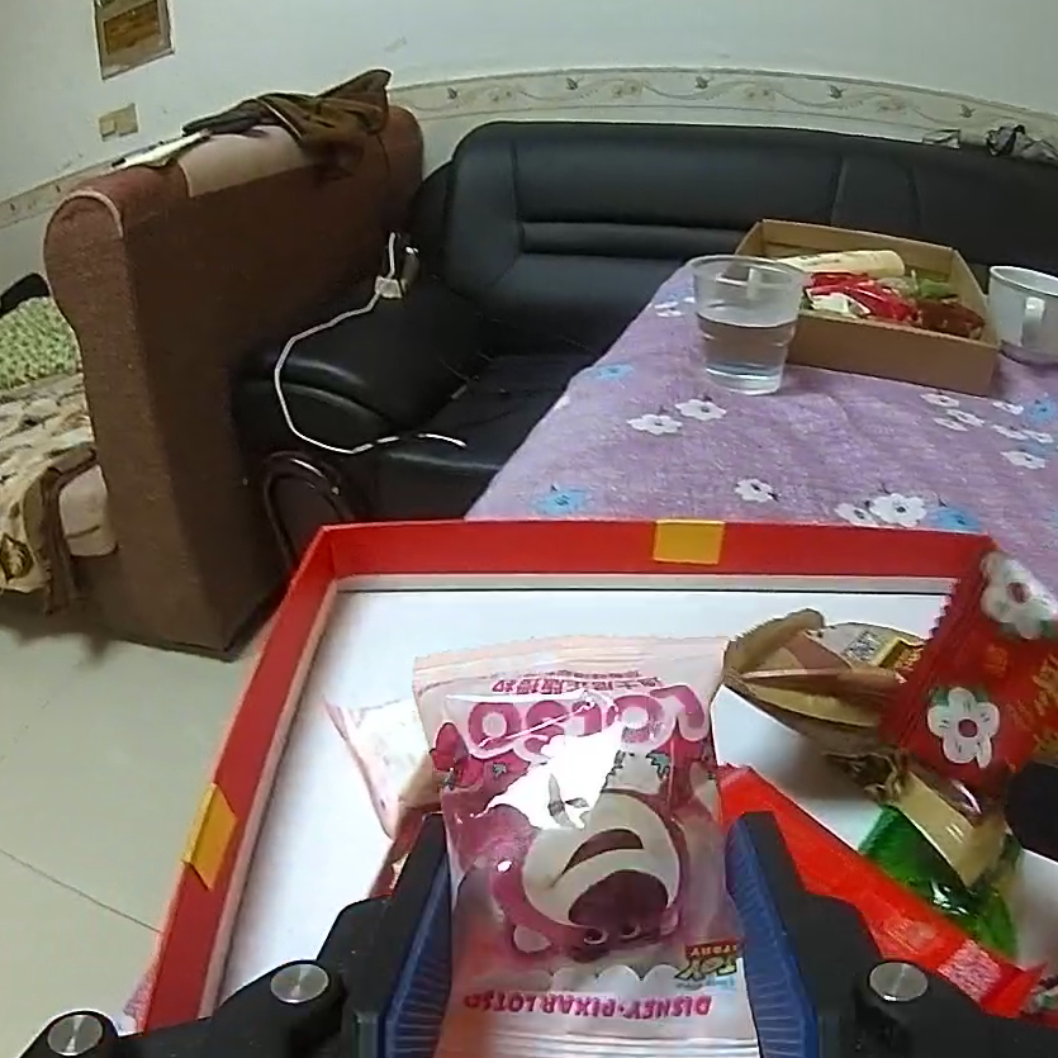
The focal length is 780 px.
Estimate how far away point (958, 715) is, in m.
0.157
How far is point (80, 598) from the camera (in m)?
1.337
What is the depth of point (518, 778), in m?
0.109
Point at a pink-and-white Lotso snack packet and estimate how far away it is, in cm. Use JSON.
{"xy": [596, 929], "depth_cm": 10.2}
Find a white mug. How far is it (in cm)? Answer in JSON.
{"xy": [1039, 311], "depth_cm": 47.4}
